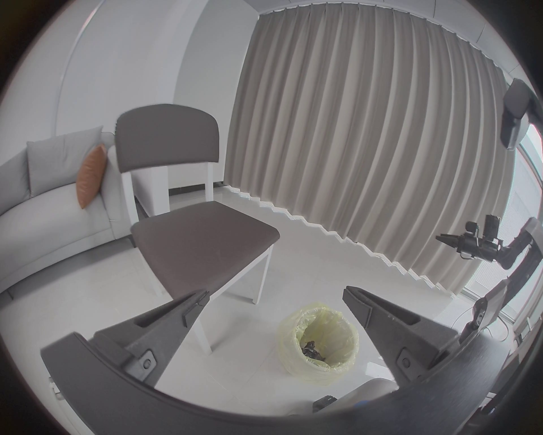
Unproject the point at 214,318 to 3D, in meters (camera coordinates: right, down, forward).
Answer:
(-0.262, 0.459, 0.569)

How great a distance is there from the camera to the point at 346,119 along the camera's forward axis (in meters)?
1.169

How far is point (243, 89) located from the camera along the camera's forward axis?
1.639m

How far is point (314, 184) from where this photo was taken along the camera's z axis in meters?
1.562

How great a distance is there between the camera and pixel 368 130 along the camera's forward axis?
1.100 metres

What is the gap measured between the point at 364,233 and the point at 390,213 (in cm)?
34.6

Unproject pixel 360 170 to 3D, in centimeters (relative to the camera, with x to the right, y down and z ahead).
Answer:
(86.7, -46.4, 126.0)

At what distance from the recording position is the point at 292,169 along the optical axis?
5.409 ft

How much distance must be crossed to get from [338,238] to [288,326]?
50.11 inches

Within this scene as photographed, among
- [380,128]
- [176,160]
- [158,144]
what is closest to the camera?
[158,144]

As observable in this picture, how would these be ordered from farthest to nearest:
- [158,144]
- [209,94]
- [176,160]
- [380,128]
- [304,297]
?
[209,94] → [380,128] → [304,297] → [176,160] → [158,144]

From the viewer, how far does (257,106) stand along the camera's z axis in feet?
5.236

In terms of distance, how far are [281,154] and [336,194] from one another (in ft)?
2.602

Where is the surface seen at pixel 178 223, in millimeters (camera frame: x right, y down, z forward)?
(-304, 17, 435)

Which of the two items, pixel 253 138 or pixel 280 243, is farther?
pixel 253 138

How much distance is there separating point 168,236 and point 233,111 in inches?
85.27

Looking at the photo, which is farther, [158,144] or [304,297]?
[304,297]

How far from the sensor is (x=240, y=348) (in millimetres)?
477

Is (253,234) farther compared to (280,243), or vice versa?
(280,243)

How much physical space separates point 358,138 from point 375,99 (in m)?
0.459

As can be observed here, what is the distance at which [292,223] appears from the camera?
5.205 feet

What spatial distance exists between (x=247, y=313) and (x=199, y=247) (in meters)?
0.470

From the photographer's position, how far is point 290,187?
174.7cm
